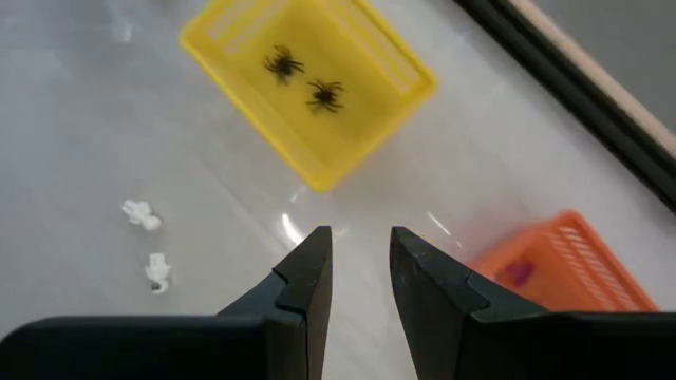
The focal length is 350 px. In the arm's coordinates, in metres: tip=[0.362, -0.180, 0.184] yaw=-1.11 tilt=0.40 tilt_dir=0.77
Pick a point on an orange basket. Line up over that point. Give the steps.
Orange basket: at (555, 264)
Going straight down, the gripper lands at: (374, 216)
Gap right in the image ≈ 0.147 m
Gap up in the image ≈ -0.037 m
Image right, in the arm's axes = (cos(yaw), sin(yaw)) = (cos(-1.11), sin(-1.11)) = (0.445, -0.896)
Image up, in the arm's axes = (-sin(yaw), cos(yaw)) = (0.896, 0.445)
Move = gap right × image right + gap up × image up = 0.147 × (0.445, -0.896) + (-0.037) × (0.896, 0.445) = (0.032, -0.148) m
Target = tip + move = (0.362, -0.180) + (0.032, -0.148) = (0.394, -0.328) m
Distance to move = √(0.032² + (-0.148)²) = 0.151 m
Lined up to begin with (within 0.02 m)? 0.151 ≥ 0.02, so no
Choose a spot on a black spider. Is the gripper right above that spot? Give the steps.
Black spider: at (282, 64)
Going straight down, the gripper lands at: (374, 216)
Gap right in the image ≈ -0.077 m
Gap up in the image ≈ 0.128 m
Image right, in the arm's axes = (cos(yaw), sin(yaw)) = (cos(-1.11), sin(-1.11)) = (0.445, -0.896)
Image up, in the arm's axes = (-sin(yaw), cos(yaw)) = (0.896, 0.445)
Move = gap right × image right + gap up × image up = -0.077 × (0.445, -0.896) + 0.128 × (0.896, 0.445) = (0.080, 0.126) m
Target = tip + move = (0.362, -0.180) + (0.080, 0.126) = (0.442, -0.054) m
Distance to move = √(0.080² + 0.126²) = 0.149 m
Lined up (within 0.02 m)? 0.149 ≥ 0.02, so no
